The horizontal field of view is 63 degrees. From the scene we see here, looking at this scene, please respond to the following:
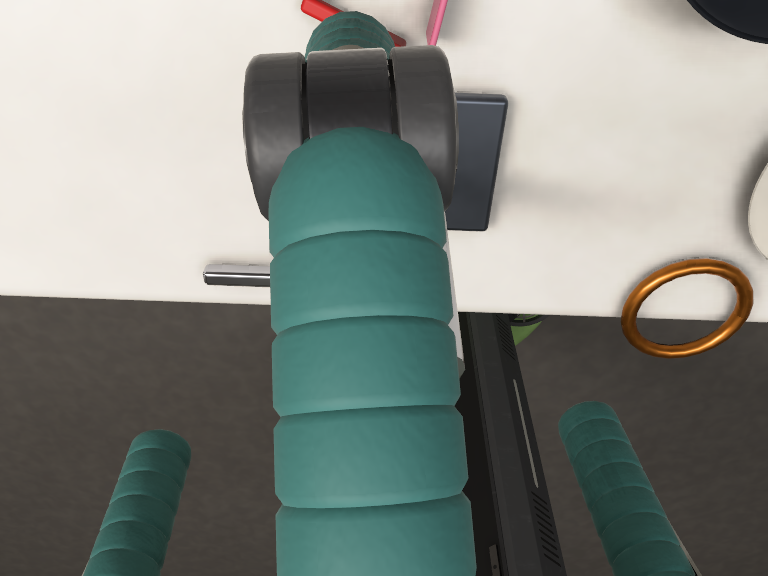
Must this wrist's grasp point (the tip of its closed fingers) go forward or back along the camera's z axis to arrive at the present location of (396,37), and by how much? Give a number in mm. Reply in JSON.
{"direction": "forward", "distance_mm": 240}

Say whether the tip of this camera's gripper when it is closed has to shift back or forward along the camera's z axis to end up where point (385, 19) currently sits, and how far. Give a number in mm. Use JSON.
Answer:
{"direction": "forward", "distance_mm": 243}

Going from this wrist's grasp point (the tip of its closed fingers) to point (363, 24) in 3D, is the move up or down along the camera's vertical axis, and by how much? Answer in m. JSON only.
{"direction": "up", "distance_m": 0.046}

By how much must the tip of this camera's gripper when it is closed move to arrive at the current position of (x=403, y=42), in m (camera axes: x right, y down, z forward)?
(0.015, -0.156, 0.239)

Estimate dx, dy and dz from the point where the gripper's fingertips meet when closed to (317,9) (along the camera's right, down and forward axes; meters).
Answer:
(-0.035, -0.171, 0.229)

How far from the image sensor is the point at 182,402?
1746 millimetres

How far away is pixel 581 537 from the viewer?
2.149 meters

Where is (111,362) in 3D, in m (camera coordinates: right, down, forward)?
(-0.719, 0.197, 1.652)

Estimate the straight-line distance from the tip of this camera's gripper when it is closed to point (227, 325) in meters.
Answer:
1.490

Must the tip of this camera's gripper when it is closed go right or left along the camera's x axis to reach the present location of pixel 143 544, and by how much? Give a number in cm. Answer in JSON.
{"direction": "left", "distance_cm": 4.4}

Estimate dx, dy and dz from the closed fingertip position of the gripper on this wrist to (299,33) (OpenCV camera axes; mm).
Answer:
(-48, -165, 248)

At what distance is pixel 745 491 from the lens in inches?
77.81

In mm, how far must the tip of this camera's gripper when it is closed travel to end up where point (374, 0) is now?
297

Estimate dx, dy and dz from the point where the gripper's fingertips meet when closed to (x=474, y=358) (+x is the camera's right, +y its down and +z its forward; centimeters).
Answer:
(15.3, 10.7, 90.8)

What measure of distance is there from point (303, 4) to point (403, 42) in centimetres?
6.2

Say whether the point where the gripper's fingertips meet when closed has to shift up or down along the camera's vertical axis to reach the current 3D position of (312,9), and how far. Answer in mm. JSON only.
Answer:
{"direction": "up", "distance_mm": 171}

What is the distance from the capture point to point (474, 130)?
1.329 ft

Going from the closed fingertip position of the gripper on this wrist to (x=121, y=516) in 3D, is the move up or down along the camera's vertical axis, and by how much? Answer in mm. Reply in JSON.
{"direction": "down", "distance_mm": 35}
